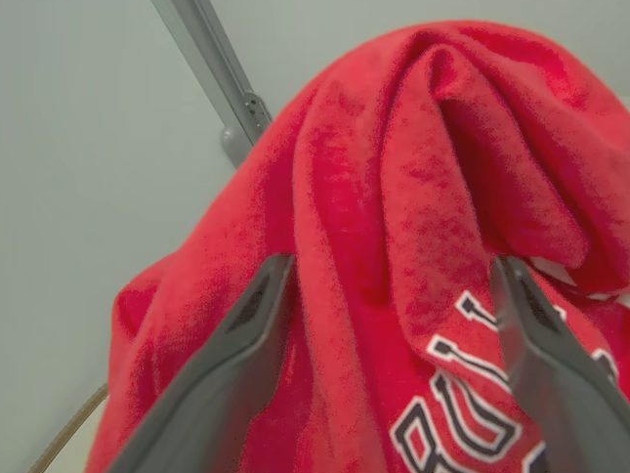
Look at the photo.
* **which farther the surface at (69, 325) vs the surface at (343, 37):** the surface at (343, 37)
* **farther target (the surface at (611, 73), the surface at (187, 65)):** the surface at (187, 65)
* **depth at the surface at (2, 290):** 0.480 m
